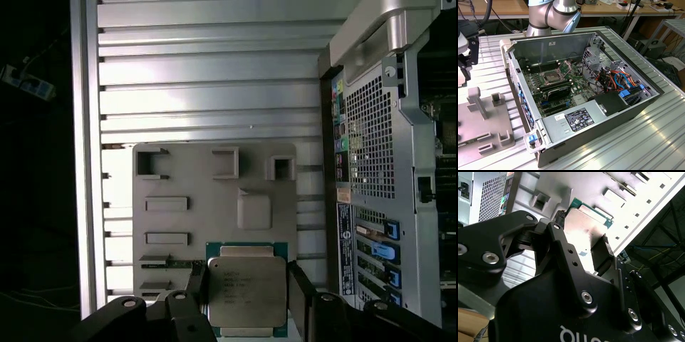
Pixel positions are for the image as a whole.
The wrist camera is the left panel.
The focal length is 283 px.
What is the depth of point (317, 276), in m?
0.381
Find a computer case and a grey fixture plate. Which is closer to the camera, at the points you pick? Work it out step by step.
Computer case: pixel (377, 141), depth ≈ 26.1 cm
Grey fixture plate: pixel (215, 207), depth ≈ 37.6 cm
Depths: 26.1 < 37.6
Closer to the camera: computer case
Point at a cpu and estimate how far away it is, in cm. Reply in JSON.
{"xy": [247, 291], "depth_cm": 15.0}
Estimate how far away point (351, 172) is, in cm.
32.0
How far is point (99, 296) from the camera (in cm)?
38.3
